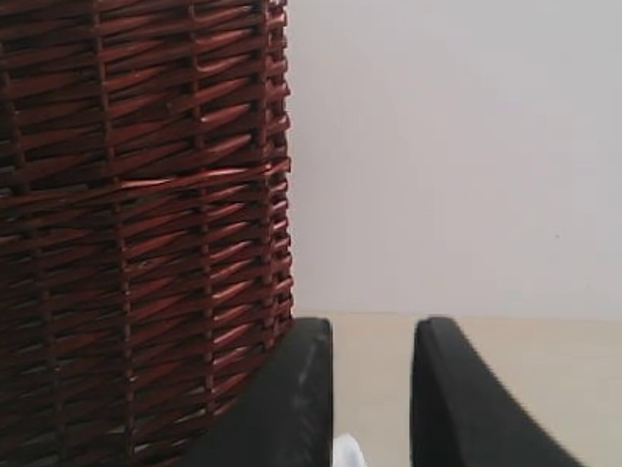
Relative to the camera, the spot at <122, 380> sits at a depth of 0.391m.
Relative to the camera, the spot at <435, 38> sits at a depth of 0.561m.
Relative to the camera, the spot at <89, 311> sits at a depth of 0.373m.
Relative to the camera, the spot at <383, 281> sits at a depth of 0.658m.
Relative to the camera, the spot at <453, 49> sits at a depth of 0.563m.
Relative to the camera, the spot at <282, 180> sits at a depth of 0.391m.
